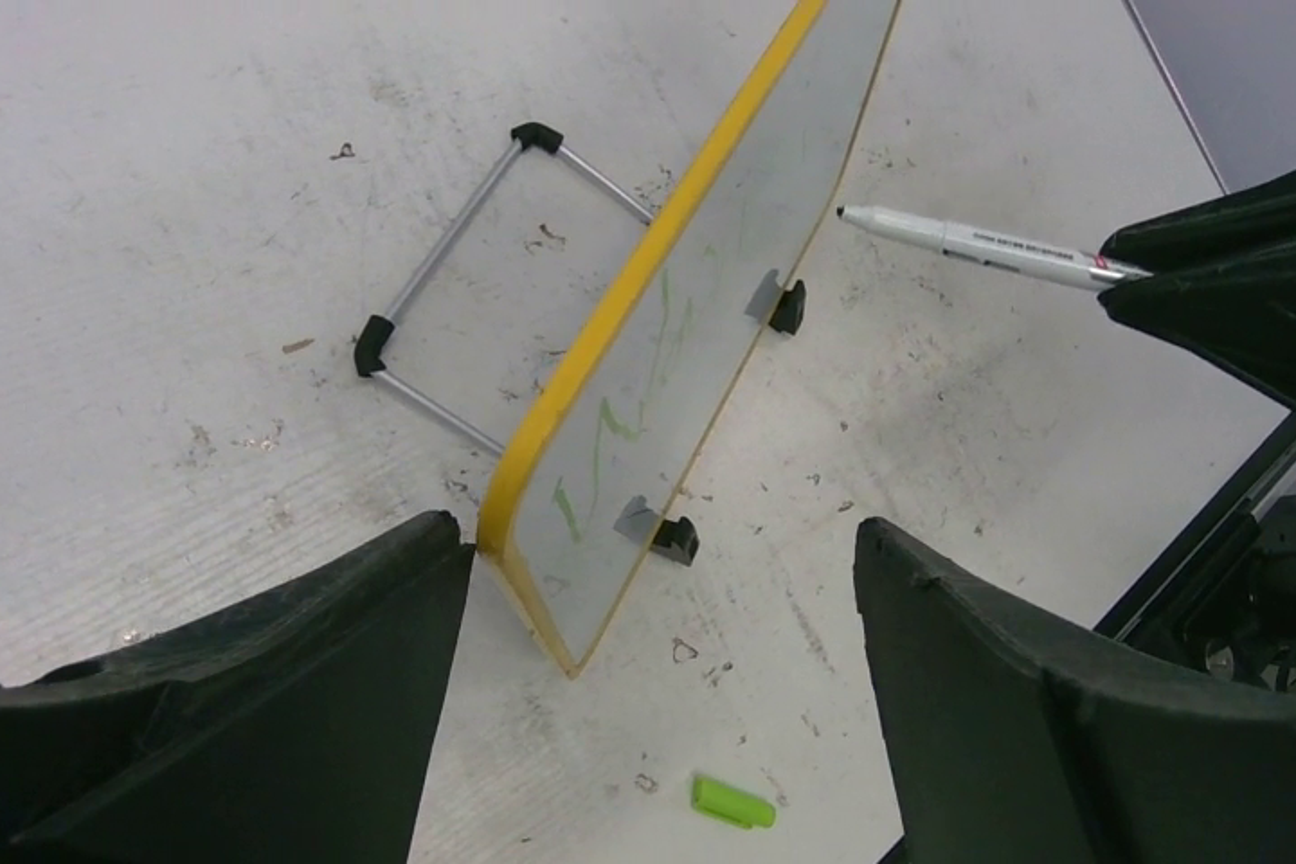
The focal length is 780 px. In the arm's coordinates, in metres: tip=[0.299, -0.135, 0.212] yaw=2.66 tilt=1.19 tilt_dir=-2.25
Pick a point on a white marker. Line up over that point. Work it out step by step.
White marker: at (1021, 256)
Where the gripper would land: (570, 556)
Gap right in the picture ≈ 0.115 m
Gap up in the picture ≈ 0.088 m
Picture right, in the arm's axes = (cos(yaw), sin(yaw)) = (cos(2.66), sin(2.66)) = (-0.886, 0.463)
Picture up, in the arm's axes = (-sin(yaw), cos(yaw)) = (-0.463, -0.886)
Move = gap right × picture right + gap up × picture up = 0.115 × (-0.886, 0.463) + 0.088 × (-0.463, -0.886) = (-0.143, -0.025) m
Goal = tip + move = (0.299, -0.135) + (-0.143, -0.025) = (0.156, -0.160) m
Length of the move = √((-0.143)² + (-0.025)²) = 0.145 m
Lined up already (within 0.02 m)? 0.145 ≥ 0.02, so no
